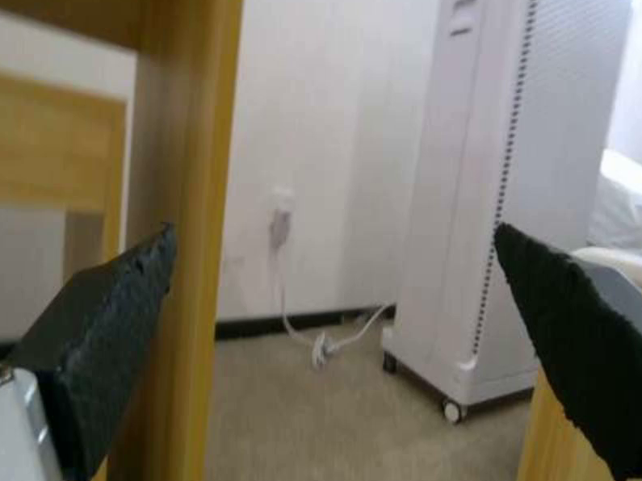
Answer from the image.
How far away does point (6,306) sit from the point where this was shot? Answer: 85.7 cm.
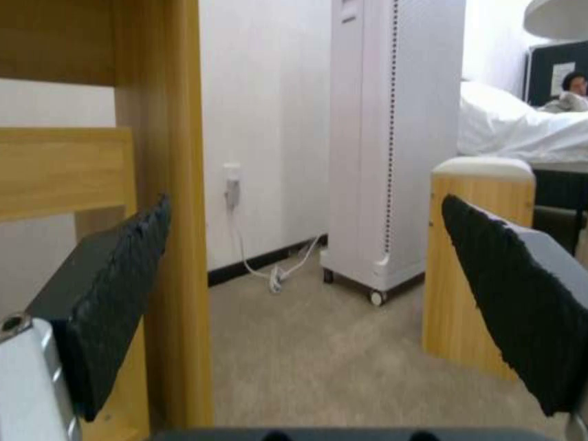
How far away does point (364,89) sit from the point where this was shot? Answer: 119.4 cm.
